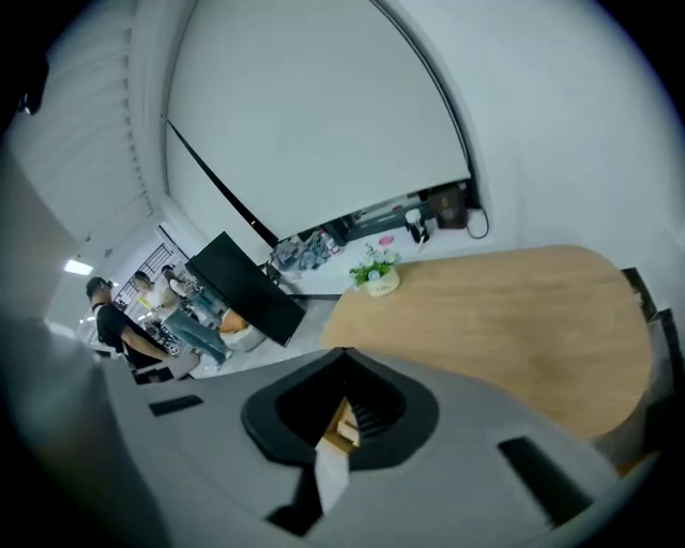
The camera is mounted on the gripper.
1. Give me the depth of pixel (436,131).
Approximately 43.0 cm.
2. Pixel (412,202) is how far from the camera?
Approximately 105.8 cm.
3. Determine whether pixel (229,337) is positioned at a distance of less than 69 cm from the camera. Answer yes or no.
No.
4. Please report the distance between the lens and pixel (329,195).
Approximately 90.2 cm.
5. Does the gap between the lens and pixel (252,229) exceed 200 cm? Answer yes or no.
No.
